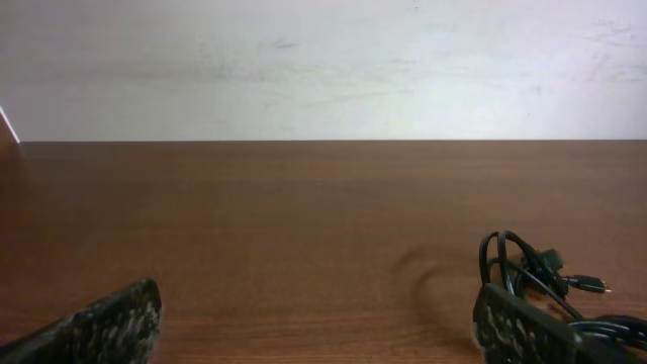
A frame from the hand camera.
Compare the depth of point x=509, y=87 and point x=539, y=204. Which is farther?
point x=509, y=87
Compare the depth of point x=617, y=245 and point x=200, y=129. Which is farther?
point x=200, y=129
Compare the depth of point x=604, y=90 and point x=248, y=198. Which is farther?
point x=604, y=90
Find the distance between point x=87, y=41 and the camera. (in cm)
53.4
